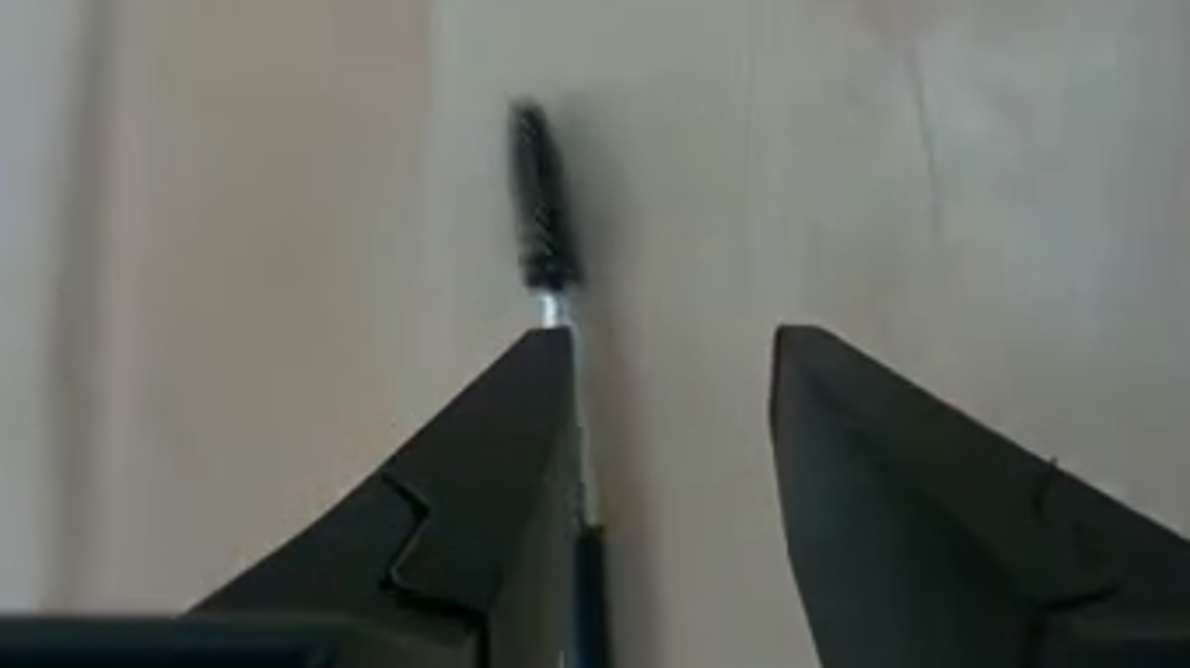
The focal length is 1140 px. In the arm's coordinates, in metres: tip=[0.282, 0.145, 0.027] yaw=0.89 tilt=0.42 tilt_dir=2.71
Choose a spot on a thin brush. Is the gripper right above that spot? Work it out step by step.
Thin brush: at (544, 204)
Going straight down, the gripper lands at: (685, 334)
Offset right in the picture: about -0.019 m
Offset up in the picture: about 0.017 m
Picture right, in the arm's axes = (cos(yaw), sin(yaw)) = (cos(0.89), sin(0.89)) = (0.629, 0.777)
Picture up, in the arm's axes = (-sin(yaw), cos(yaw)) = (-0.777, 0.629)
Move = offset right * picture right + offset up * picture up = -0.019 * (0.629, 0.777) + 0.017 * (-0.777, 0.629) = (-0.025, -0.004) m
New position = tip + move = (0.282, 0.145) + (-0.025, -0.004) = (0.257, 0.141) m
Length of the move = sqrt((-0.025)^2 + (-0.004)^2) = 0.025 m
Lined up (within 0.02 m)? 0.025 >= 0.02, so no
